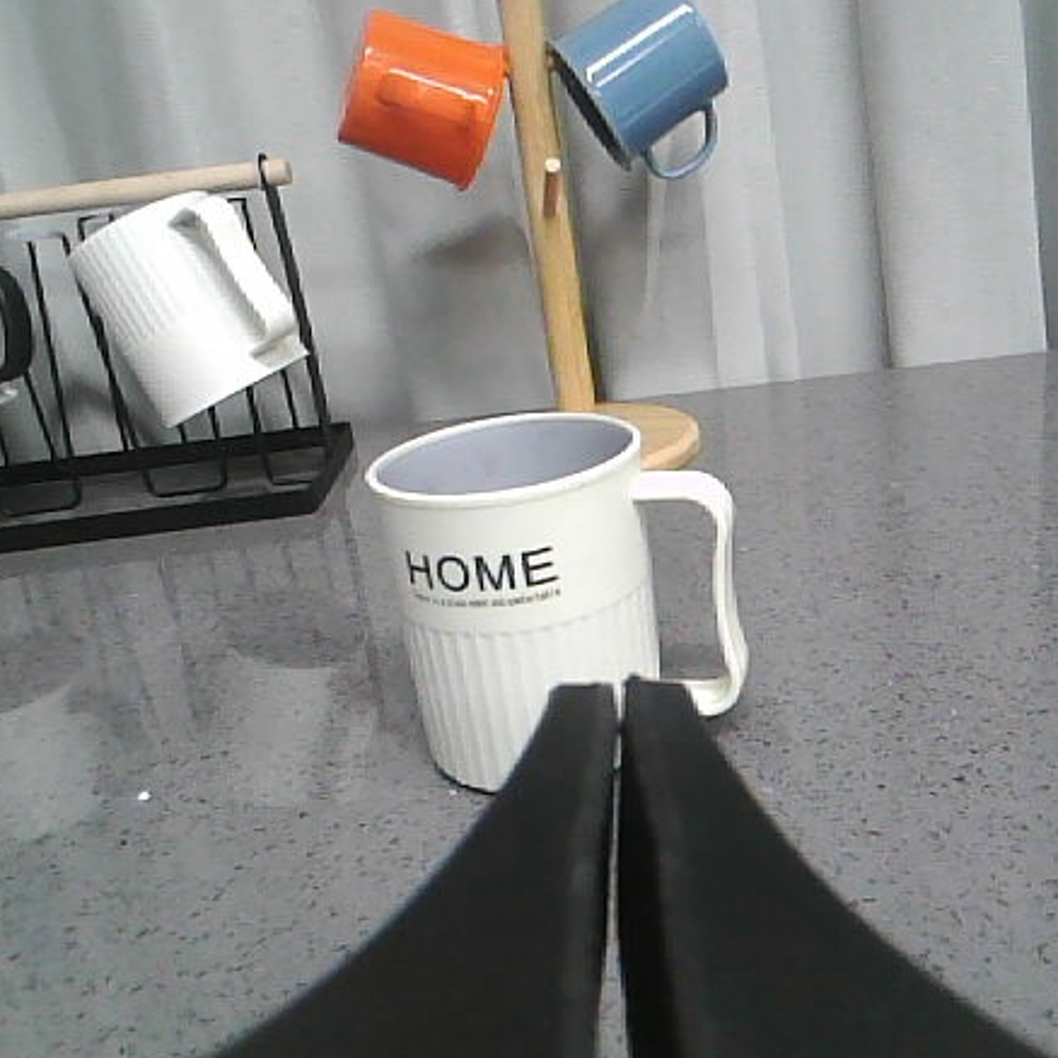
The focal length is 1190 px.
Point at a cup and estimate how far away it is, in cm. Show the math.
Pixel: (646, 68)
Edge pixels: (593, 126), (716, 46)
Size in pixels = sqrt((716 - 593)**2 + (126 - 46)**2) = 147 px
Physical size ~ 7.3 cm
Depth = focal length * physical size / size in pixels = 1190 * 7.3 / 147 = 59.1 cm
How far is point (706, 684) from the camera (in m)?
0.376
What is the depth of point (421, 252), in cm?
76.4
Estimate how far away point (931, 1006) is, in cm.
6.4
